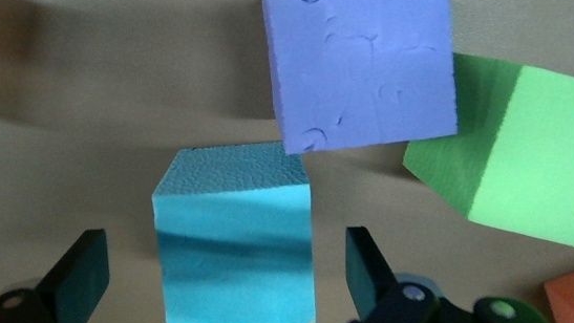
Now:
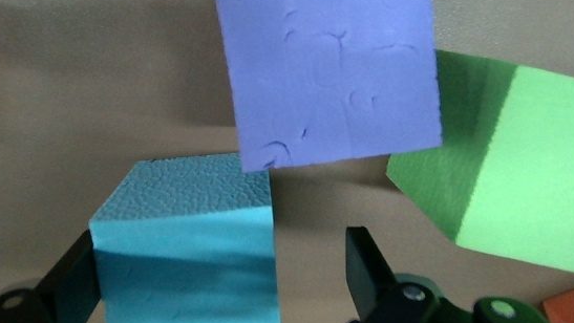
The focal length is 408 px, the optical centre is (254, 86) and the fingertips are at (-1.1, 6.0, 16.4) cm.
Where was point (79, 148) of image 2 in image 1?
[127, 137]
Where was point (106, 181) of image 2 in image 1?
[151, 167]
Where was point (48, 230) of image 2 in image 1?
[98, 210]
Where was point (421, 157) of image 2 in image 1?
[437, 145]
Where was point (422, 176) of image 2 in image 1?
[437, 163]
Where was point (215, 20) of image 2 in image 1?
[257, 23]
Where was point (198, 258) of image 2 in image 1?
[244, 229]
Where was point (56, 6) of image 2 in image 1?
[110, 9]
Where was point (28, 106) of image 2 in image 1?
[83, 98]
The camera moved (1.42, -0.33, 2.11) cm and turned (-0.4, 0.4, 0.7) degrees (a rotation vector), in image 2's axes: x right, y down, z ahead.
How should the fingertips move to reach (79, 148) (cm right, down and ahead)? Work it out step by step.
In image 1: (127, 137)
Lens distortion: small
With the camera's turn undone = (127, 137) rotated by (0.4, -0.4, -0.7) degrees = (125, 136)
Parallax in x = 125 - 79 = 46 px
Pixels from centre = 125 - 254 = -129 px
Depth = (focal length × move right - pixels from centre × move ahead) / parallax = (408 × 1.42 - (-129) × 2.11) / 46 = (579.36 - (-272.19)) / 46 = 851.55 / 46 = 18.5 cm
Right of the camera = (x - centre x) × depth / focal length = (79 - 254) × 18.5 / 408 = -7.9 cm
Down from the camera = (y - centre y) × depth / focal length = (148 - 86) × 18.5 / 408 = 2.8 cm
From the fingertips = (right, down, depth) - fingertips = (-7.9, 2.8, 18.5) - (-1.1, 6.0, 16.4) = (-6.8, -3.2, 2.1) cm
Between the fingers? no
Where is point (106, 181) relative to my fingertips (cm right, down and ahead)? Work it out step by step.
In image 1: (151, 167)
Lens distortion: small
With the camera's turn undone = (151, 167) rotated by (0.4, -0.4, -0.7) degrees = (149, 165)
Parallax in x = 149 - 106 = 43 px
Pixels from centre = 149 - 254 = -105 px
Depth = (focal length × move right - pixels from centre × move ahead) / parallax = (408 × 1.42 - (-105) × 2.11) / 43 = (579.36 - (-221.55)) / 43 = 800.91 / 43 = 18.6 cm
Right of the camera = (x - centre x) × depth / focal length = (106 - 254) × 18.6 / 408 = -6.7 cm
Down from the camera = (y - centre y) × depth / focal length = (181 - 86) × 18.6 / 408 = 4.3 cm
From the fingertips = (right, down, depth) - fingertips = (-6.7, 4.3, 18.6) - (-1.1, 6.0, 16.4) = (-5.6, -1.7, 2.2) cm
Between the fingers? no
